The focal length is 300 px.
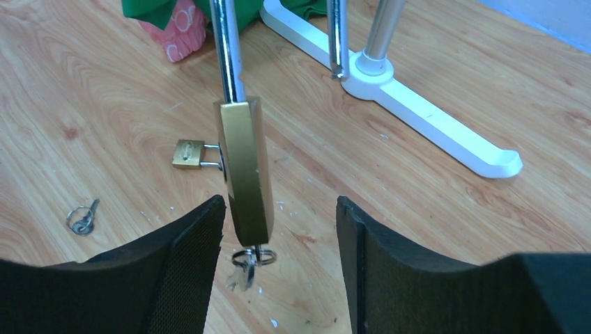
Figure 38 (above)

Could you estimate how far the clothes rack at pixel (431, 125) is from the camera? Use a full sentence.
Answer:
The photo places the clothes rack at pixel (431, 125) at a depth of 31.7 centimeters.
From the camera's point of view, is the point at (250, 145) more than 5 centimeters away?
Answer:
Yes.
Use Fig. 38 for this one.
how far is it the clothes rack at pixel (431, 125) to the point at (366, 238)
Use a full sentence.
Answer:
The real-world distance between the clothes rack at pixel (431, 125) and the point at (366, 238) is approximately 26.5 centimeters.
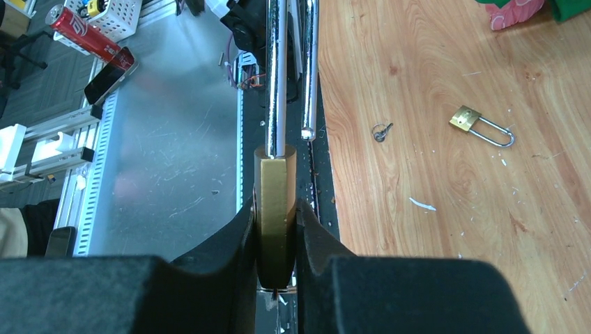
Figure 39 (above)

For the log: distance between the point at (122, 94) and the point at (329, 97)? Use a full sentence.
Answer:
Going straight from the point at (122, 94) to the point at (329, 97) covers 51.2 centimeters.
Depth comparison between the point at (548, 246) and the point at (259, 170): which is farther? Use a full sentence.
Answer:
In terms of distance to the camera, between the point at (548, 246) and the point at (259, 170) the larger belongs to the point at (548, 246).
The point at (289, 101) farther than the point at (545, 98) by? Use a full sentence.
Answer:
The front-to-back separation from the point at (545, 98) back to the point at (289, 101) is 14.4 centimeters.
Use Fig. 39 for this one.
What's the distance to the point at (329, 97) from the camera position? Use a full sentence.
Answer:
The camera is separated from the point at (329, 97) by 48.2 centimeters.
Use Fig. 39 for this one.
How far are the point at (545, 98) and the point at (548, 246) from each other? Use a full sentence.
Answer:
The 3D distance between the point at (545, 98) and the point at (548, 246) comes to 17.8 centimeters.
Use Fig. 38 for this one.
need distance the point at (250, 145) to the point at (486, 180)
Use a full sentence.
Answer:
The 3D distance between the point at (250, 145) and the point at (486, 180) comes to 30.8 centimeters.
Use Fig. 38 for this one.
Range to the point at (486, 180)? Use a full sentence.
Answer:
From where the picture was taken, the point at (486, 180) is about 31.0 centimeters away.
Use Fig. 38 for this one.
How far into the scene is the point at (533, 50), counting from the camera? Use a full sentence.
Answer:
The point at (533, 50) appears at a camera distance of 43.4 centimeters.
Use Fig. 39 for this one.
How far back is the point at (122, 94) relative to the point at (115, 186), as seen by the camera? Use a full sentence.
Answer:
Along the optical axis, the point at (122, 94) is offset behind the point at (115, 186) by 9.5 centimeters.
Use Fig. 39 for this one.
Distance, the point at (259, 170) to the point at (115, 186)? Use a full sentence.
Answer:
Measured in 3D, the distance from the point at (259, 170) to the point at (115, 186) is 61.5 centimeters.
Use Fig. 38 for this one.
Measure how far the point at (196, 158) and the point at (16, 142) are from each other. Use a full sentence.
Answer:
The direct distance between the point at (196, 158) and the point at (16, 142) works out to 18.4 centimeters.
